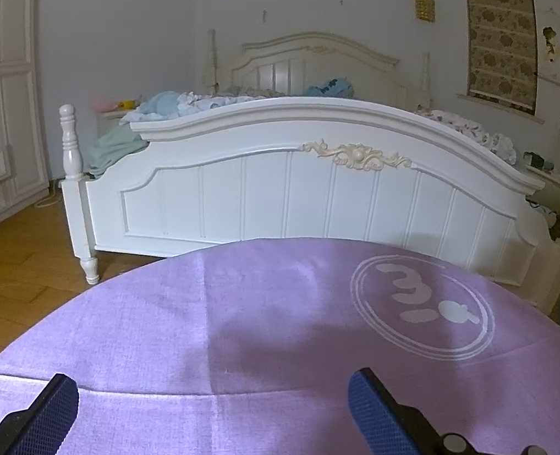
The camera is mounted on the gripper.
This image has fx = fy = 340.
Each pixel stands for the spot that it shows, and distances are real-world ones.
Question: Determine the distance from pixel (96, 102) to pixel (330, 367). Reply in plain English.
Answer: ~9.4 feet

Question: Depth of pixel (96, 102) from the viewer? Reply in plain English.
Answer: I'd say 7.8 feet.

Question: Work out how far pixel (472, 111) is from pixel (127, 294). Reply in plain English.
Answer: Estimated: 10.8 feet.

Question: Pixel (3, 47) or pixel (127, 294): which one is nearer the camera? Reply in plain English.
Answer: Pixel (127, 294), by the look of it.

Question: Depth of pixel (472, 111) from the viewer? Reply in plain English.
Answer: I'd estimate 8.7 feet.

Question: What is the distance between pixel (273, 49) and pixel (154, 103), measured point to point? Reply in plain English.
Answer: Looks like 6.6 feet.

